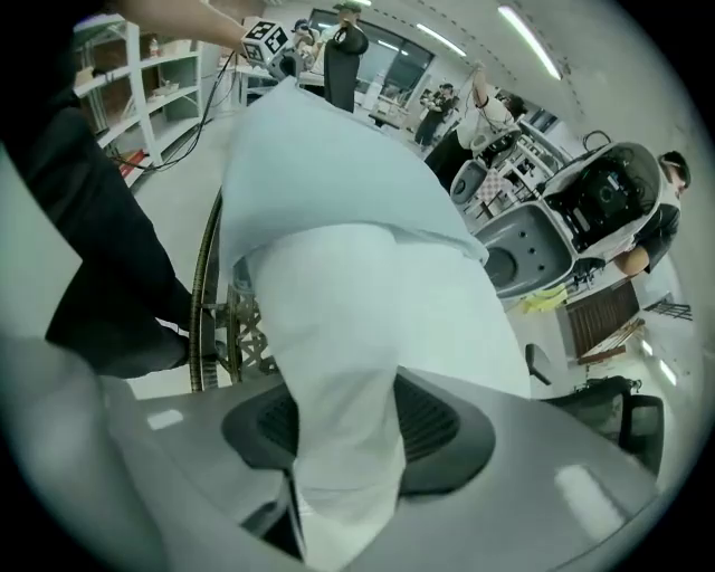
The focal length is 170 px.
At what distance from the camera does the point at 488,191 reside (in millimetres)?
1783

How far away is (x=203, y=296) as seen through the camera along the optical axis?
196mm

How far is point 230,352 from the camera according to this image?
0.620 feet

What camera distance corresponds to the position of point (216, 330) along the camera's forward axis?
0.20 m

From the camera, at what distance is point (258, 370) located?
19.2cm

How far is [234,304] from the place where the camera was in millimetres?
216

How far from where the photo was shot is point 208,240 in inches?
8.73

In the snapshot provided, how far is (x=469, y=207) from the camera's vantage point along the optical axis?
2137 mm
